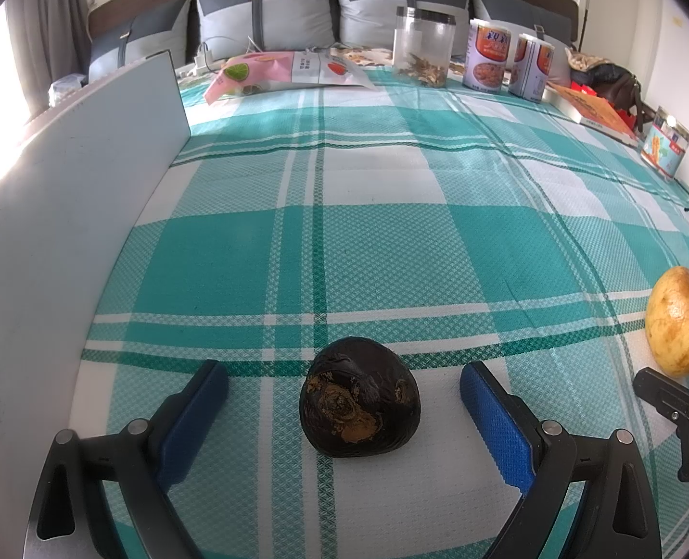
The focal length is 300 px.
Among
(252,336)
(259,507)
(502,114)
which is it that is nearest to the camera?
(259,507)

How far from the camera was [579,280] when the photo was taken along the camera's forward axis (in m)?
0.14

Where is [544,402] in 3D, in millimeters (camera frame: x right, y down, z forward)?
(87, 53, 99)

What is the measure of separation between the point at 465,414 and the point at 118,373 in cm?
15.5

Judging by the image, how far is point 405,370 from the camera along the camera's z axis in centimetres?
9.2

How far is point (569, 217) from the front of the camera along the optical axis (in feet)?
0.57

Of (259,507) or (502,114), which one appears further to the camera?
(502,114)

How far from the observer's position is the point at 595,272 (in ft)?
0.46

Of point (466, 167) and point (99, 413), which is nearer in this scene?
point (99, 413)

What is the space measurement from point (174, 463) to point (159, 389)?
0.06 m

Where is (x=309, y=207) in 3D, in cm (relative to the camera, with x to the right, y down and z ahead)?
(-2.1, -4.3, 17.1)

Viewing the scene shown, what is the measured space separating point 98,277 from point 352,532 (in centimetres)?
18.2

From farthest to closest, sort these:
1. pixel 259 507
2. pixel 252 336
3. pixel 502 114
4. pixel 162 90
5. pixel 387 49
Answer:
1. pixel 387 49
2. pixel 502 114
3. pixel 162 90
4. pixel 252 336
5. pixel 259 507

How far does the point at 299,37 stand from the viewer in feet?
2.72

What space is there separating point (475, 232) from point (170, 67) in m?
0.29

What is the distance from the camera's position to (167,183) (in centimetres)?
19.8

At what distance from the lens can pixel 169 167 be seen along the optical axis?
214mm

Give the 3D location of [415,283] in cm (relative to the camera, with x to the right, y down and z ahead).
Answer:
(3.4, 0.2, 13.8)

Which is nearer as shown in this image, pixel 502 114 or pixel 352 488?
pixel 352 488

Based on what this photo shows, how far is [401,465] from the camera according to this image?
3.57 inches

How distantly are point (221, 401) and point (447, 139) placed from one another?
0.26 metres

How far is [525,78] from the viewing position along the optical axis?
1.088 feet

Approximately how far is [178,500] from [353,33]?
127.4 cm
